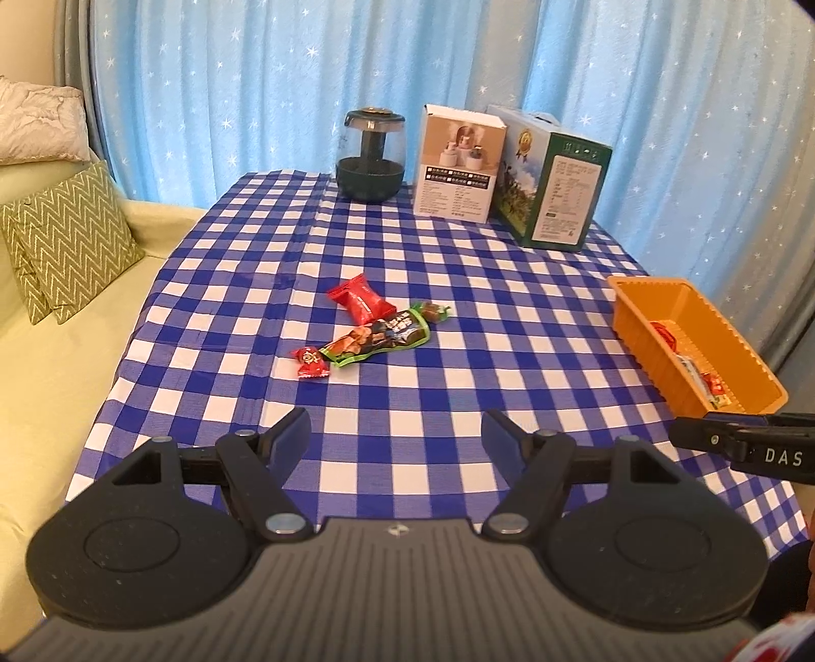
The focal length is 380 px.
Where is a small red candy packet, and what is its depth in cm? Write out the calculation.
Location: (355, 295)
Edges: (349, 313), (373, 290)
Apparent size = sqrt((373 - 349)^2 + (313 - 290)^2) = 33 px
True size: about 3.5 cm
Depth = focal length * true size / apparent size = 380 * 3.5 / 33 = 40.3 cm
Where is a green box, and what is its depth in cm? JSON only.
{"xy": [553, 171], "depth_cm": 51.8}
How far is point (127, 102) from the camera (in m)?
0.869
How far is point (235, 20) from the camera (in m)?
0.683
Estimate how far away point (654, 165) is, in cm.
74.1
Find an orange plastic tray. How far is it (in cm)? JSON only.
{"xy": [706, 336], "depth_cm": 44.0}
